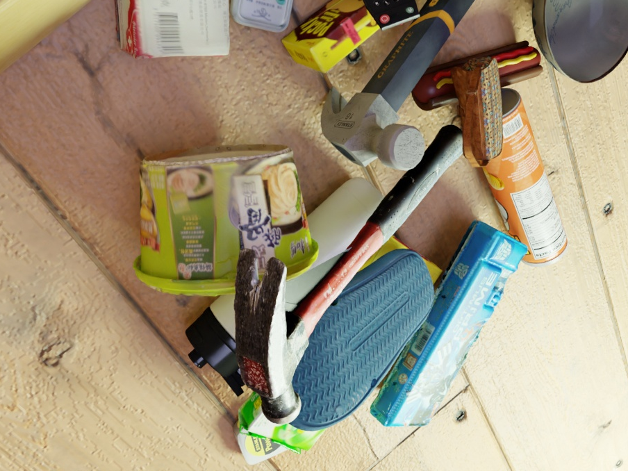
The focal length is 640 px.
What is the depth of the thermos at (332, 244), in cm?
61.5
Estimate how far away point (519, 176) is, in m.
0.68
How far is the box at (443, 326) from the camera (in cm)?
71.8
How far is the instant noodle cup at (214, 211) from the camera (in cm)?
50.9
